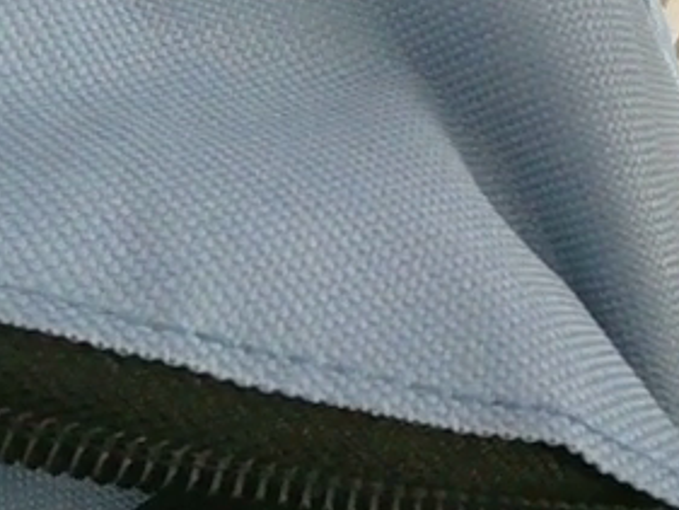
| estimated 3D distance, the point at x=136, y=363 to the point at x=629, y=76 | 6 cm |
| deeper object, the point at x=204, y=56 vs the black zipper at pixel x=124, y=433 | The point at x=204, y=56 |
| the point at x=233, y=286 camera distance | 9 cm |
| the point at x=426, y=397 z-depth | 9 cm |
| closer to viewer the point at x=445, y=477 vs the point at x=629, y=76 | The point at x=445, y=477 |
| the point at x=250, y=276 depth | 9 cm |
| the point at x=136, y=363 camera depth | 8 cm |
